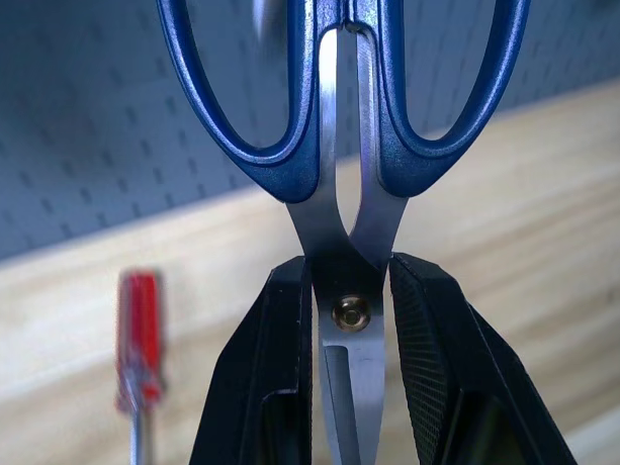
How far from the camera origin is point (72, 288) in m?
0.269

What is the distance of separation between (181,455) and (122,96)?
21.0 cm

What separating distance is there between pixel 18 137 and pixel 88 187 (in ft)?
0.172

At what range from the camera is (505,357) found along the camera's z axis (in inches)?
2.58

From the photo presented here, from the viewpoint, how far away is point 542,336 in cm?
23.1

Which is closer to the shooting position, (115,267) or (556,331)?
(556,331)

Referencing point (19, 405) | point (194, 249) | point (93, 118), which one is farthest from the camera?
point (194, 249)

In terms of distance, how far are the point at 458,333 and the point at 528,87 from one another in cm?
36.8

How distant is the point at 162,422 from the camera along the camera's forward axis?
0.210 metres

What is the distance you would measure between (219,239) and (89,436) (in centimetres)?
14.2

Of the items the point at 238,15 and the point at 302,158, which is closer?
the point at 302,158

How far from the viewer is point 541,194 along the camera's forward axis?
0.997ft

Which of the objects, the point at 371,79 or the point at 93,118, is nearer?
the point at 371,79

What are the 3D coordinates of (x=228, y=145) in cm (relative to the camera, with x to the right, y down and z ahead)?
(-1.7, -1.8, 8.2)

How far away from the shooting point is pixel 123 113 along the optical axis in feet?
0.838

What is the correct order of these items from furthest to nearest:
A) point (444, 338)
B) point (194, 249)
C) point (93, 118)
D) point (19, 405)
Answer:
point (194, 249) → point (93, 118) → point (19, 405) → point (444, 338)

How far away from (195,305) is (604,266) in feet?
0.884

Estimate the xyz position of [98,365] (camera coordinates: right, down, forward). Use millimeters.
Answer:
(-123, 78, 231)

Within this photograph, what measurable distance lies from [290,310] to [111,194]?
0.873 feet

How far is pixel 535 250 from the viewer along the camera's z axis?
10.66 inches

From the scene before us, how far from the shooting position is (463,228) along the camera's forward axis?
0.938 feet

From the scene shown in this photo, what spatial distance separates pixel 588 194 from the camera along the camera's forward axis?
30.1cm

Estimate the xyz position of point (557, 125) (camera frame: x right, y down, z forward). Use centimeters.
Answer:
(22.7, -9.8, 35.9)
